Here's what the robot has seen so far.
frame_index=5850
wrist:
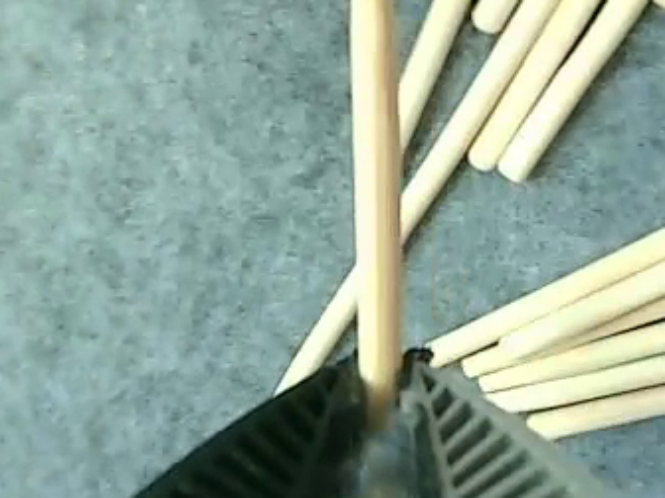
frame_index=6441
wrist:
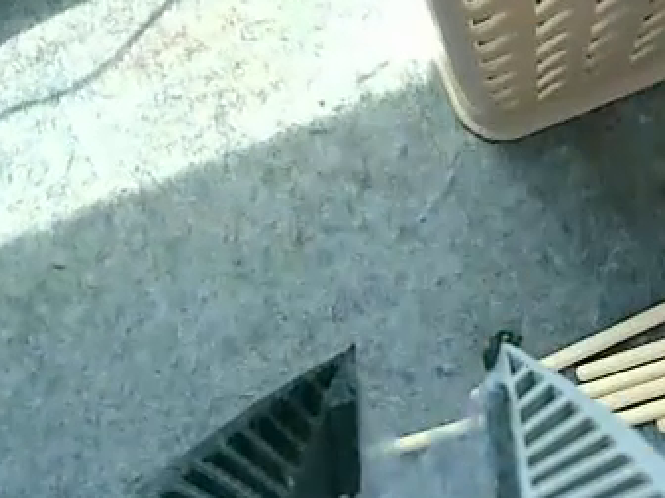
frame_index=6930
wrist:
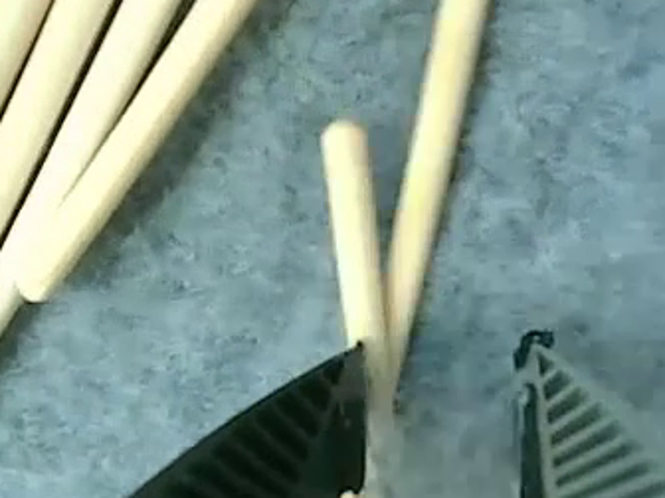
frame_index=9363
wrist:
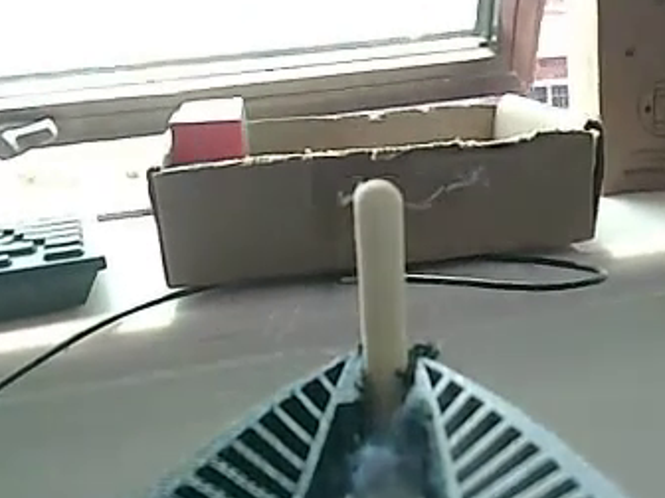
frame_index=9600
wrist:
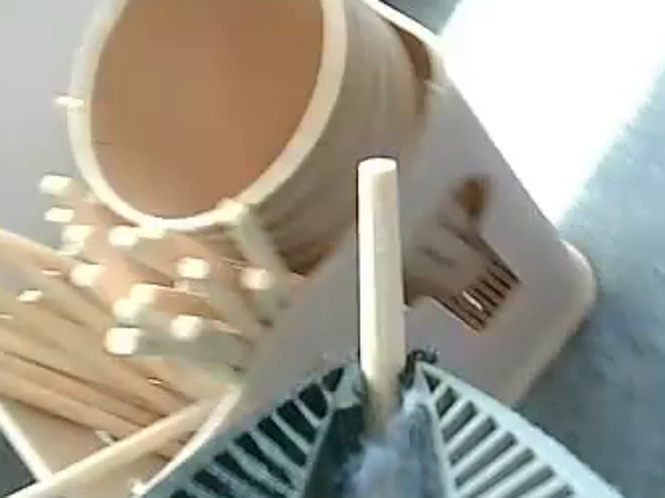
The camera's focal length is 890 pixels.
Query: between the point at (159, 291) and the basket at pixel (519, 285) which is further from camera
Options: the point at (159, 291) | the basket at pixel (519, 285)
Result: the basket at pixel (519, 285)
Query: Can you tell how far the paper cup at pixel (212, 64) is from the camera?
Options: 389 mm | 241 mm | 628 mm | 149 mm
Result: 241 mm
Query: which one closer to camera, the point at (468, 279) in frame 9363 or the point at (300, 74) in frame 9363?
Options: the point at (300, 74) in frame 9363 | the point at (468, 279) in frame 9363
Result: the point at (468, 279) in frame 9363
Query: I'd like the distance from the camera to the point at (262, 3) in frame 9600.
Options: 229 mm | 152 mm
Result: 229 mm
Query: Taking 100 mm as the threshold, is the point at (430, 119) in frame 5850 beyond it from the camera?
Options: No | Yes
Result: Yes
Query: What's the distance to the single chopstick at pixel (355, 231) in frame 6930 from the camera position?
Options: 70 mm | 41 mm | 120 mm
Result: 120 mm
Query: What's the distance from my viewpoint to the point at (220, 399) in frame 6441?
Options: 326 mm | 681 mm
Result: 326 mm
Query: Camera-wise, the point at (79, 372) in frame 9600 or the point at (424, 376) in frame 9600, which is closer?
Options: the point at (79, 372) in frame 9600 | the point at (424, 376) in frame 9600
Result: the point at (424, 376) in frame 9600
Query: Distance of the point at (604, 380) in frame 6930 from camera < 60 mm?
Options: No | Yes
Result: No
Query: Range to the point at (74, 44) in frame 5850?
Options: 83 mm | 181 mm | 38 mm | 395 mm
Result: 181 mm
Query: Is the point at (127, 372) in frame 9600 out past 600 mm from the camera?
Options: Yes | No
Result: No
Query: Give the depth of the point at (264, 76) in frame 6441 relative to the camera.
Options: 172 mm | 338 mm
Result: 338 mm
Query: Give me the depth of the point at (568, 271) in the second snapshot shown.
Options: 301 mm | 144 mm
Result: 301 mm
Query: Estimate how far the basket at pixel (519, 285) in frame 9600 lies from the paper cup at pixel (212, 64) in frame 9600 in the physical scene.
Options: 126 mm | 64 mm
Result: 126 mm
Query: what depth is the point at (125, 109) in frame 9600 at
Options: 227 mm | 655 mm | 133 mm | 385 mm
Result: 227 mm
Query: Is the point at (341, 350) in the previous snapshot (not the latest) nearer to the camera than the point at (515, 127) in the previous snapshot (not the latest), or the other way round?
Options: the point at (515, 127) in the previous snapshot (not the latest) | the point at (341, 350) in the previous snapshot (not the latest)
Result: the point at (341, 350) in the previous snapshot (not the latest)
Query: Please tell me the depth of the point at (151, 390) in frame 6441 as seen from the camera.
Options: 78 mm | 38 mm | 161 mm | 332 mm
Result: 332 mm
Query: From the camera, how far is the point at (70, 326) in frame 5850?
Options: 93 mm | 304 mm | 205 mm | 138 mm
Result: 205 mm
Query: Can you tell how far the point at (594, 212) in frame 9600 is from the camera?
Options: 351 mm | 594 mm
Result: 351 mm
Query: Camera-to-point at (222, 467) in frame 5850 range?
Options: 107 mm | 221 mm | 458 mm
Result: 107 mm
